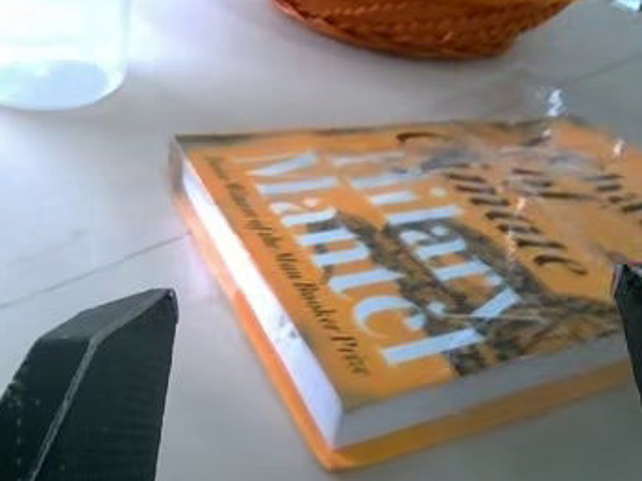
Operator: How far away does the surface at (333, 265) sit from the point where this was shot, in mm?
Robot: About 243 mm.
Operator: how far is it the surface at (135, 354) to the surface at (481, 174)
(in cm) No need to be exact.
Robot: Somewhere around 26 cm.
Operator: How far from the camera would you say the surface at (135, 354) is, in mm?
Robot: Approximately 84 mm.
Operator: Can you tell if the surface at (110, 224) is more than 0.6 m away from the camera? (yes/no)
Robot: No
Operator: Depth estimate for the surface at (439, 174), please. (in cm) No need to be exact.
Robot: The depth is 31 cm.
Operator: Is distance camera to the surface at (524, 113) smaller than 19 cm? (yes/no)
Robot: No
